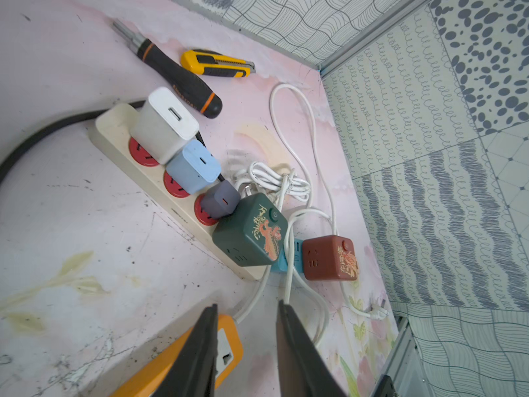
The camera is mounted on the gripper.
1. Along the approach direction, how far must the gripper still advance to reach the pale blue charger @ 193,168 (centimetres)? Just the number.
14.0
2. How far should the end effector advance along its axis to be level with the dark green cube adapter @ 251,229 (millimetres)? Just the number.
119
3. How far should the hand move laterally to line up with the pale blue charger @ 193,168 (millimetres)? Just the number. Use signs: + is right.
-52
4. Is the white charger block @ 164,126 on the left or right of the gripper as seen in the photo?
left
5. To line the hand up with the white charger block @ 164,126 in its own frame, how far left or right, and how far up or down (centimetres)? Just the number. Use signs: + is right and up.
(-7.2, 4.9)
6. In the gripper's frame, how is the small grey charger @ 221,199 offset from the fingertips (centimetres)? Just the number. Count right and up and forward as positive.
(-2.8, -2.4, 14.7)
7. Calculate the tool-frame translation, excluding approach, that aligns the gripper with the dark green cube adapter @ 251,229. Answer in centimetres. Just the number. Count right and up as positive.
(0.4, -4.1)
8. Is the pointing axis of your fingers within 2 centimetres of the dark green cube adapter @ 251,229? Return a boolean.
False
